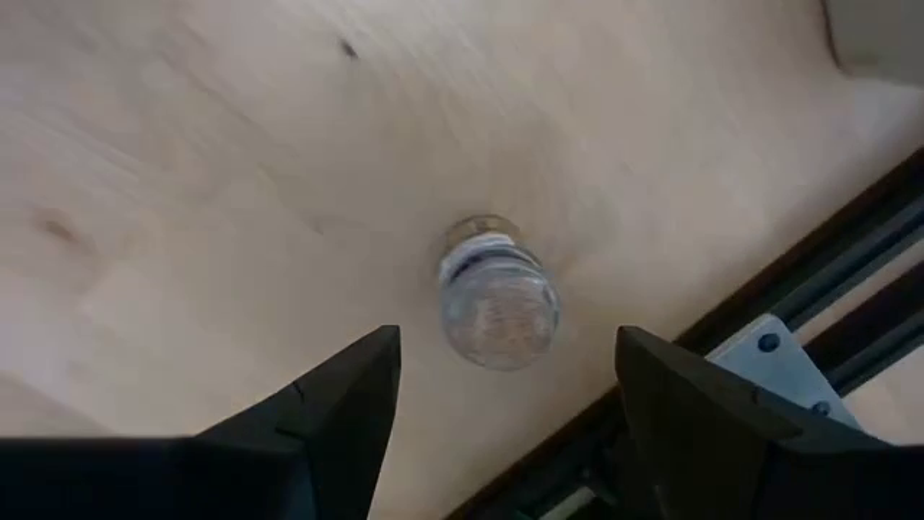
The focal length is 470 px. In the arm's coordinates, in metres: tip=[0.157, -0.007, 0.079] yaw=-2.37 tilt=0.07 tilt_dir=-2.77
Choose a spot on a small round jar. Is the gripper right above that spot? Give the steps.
Small round jar: at (497, 295)
Where the gripper would land: (487, 265)
Error right in the picture ~ 0.002 m
Error up in the picture ~ -0.006 m
Picture right, in the arm's axes = (cos(yaw), sin(yaw)) = (cos(-2.37), sin(-2.37)) = (-0.717, -0.697)
Picture up, in the arm's axes = (-sin(yaw), cos(yaw)) = (0.697, -0.717)
Move = error right * picture right + error up * picture up = 0.002 * (-0.717, -0.697) + (-0.006) * (0.697, -0.717) = (-0.006, 0.003) m
Target = tip + move = (0.157, -0.007) + (-0.006, 0.003) = (0.151, -0.004) m
Distance to move = sqrt((-0.006)**2 + 0.003**2) = 0.007 m
Lined up (within 0.02 m)? 0.007 < 0.02, so yes
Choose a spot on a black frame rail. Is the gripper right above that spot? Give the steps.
Black frame rail: at (809, 275)
Where the gripper would land: (487, 265)
Error right in the picture ~ 0.144 m
Error up in the picture ~ -0.021 m
Picture right, in the arm's axes = (cos(yaw), sin(yaw)) = (cos(-2.37), sin(-2.37)) = (-0.717, -0.697)
Picture up, in the arm's axes = (-sin(yaw), cos(yaw)) = (0.697, -0.717)
Move = error right * picture right + error up * picture up = 0.144 * (-0.717, -0.697) + (-0.021) * (0.697, -0.717) = (-0.118, -0.085) m
Target = tip + move = (0.157, -0.007) + (-0.118, -0.085) = (0.039, -0.092) m
Distance to move = sqrt((-0.118)**2 + (-0.085)**2) = 0.145 m
Lined up (within 0.02 m)? 0.145 >= 0.02, so no
